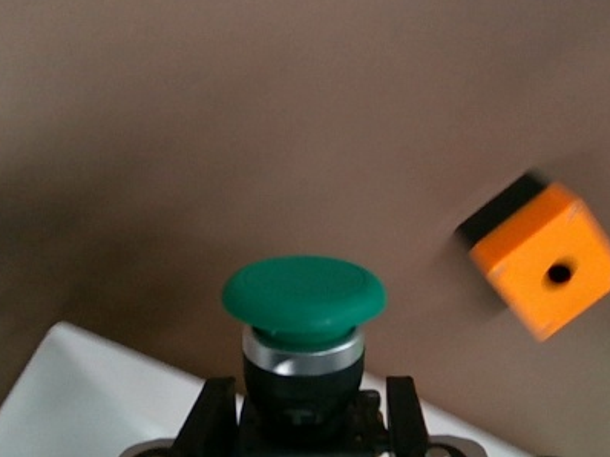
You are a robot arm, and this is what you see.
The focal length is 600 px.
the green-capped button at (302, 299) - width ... 3.7 centimetres
